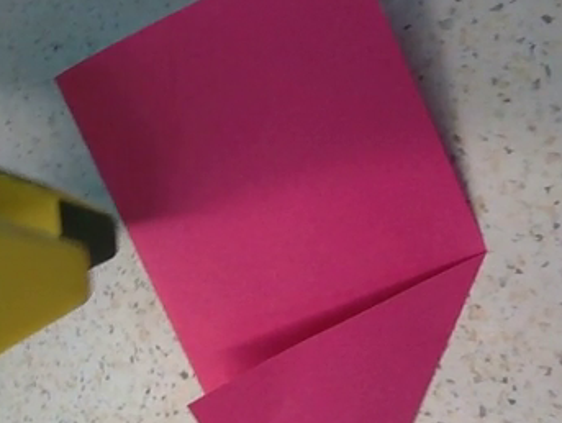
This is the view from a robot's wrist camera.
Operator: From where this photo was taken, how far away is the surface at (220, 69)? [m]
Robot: 0.185 m
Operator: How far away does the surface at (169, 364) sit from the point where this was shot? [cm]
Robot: 25.2 cm
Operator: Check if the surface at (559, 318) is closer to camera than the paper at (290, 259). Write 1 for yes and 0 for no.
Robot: 1
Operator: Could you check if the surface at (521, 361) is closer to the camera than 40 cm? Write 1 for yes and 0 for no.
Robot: 1
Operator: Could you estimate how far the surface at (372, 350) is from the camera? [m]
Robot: 0.186 m
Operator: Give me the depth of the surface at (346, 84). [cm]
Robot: 18.1 cm
